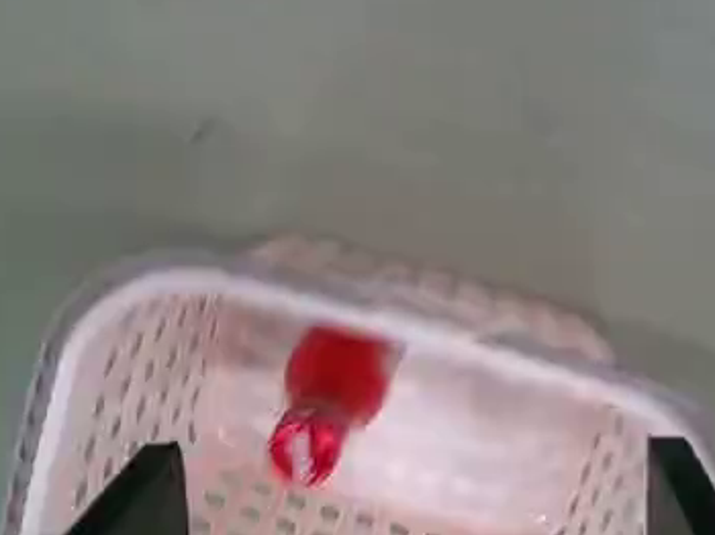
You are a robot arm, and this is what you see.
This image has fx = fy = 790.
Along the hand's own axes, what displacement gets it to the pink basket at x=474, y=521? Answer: Right by 0.013 m, then down by 0.216 m, then forward by 0.334 m.
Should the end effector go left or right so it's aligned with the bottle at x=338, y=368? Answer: Left.
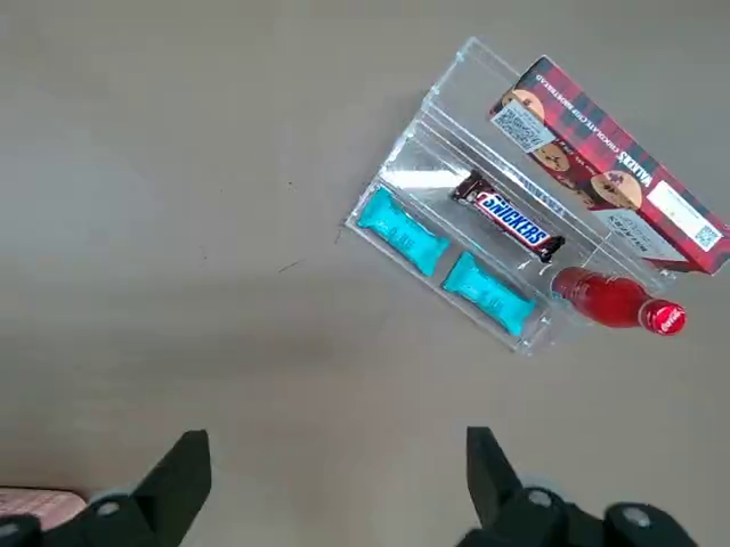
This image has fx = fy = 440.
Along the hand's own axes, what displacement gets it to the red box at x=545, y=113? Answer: Right by 0.157 m, then up by 0.164 m, then forward by 0.231 m.
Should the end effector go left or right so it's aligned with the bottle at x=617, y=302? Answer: Right.
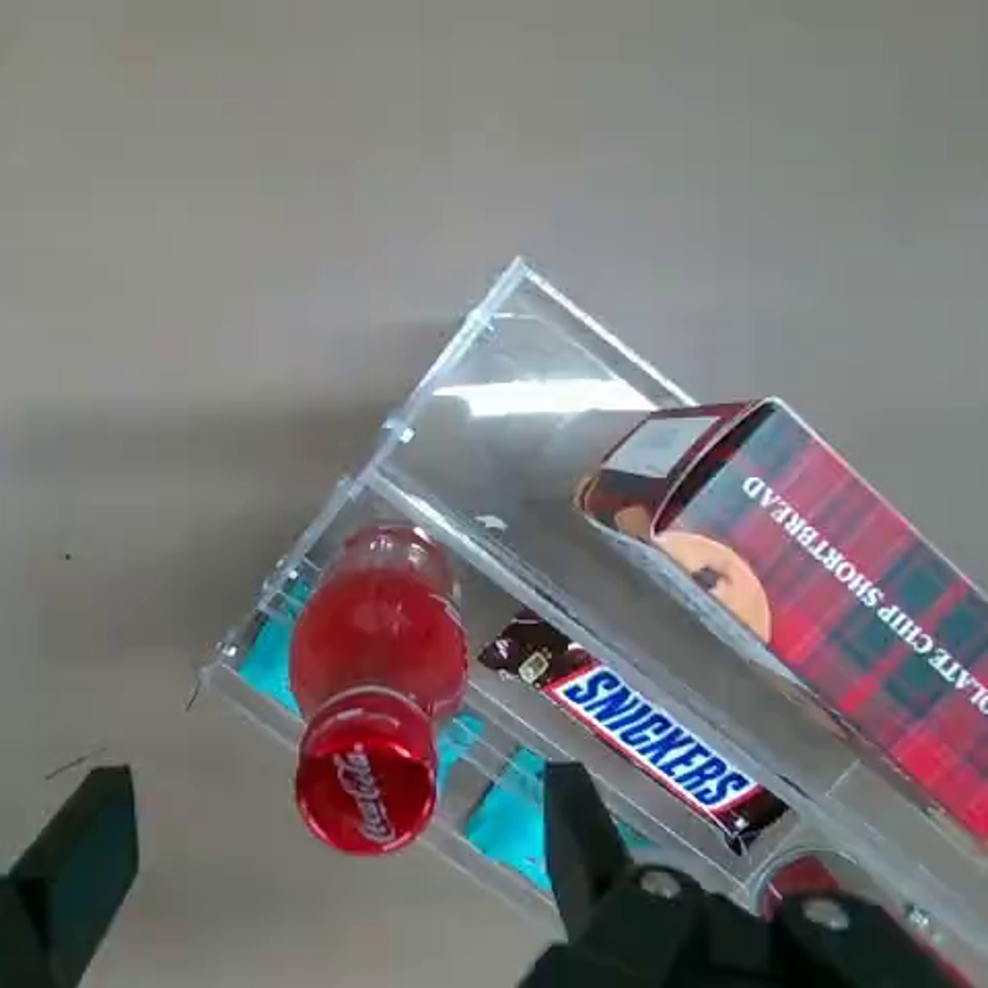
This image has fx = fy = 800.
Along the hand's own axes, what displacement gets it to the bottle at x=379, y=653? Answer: Right by 0.006 m, then up by 0.012 m, then forward by 0.039 m.
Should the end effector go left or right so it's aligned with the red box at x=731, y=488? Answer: Right.
